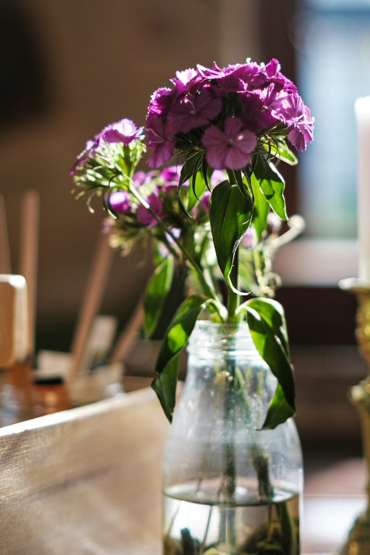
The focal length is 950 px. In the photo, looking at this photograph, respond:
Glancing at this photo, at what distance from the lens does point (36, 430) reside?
0.60 metres

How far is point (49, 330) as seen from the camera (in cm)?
176

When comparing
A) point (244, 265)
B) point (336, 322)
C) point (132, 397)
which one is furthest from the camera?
point (336, 322)

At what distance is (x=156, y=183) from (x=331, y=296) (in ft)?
3.73

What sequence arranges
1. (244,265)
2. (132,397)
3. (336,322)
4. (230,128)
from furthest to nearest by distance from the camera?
(336,322) > (132,397) > (244,265) > (230,128)

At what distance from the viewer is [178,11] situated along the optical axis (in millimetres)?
1700

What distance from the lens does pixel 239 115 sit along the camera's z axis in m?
0.52

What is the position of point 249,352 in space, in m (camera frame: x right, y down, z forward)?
(0.04, 0.05, 0.59)

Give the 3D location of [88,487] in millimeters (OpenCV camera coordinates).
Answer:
(-68, 147, 668)

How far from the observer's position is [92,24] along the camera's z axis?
5.71 ft

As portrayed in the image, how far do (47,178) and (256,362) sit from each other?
4.05 ft

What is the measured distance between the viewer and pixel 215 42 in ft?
5.57

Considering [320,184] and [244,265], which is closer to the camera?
[244,265]

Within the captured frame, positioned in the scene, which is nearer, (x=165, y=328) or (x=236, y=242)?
(x=236, y=242)

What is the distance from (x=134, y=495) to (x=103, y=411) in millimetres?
91

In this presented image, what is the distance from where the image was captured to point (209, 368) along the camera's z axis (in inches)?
23.3

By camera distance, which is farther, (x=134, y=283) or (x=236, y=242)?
(x=134, y=283)

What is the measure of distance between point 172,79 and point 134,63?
1.22 meters

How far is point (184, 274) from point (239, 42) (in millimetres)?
1227

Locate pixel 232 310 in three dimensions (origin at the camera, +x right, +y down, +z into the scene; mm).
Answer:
(29, 20, 578)

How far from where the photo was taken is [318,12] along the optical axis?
1910mm

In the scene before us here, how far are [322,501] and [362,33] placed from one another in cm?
122

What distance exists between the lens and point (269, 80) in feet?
1.73
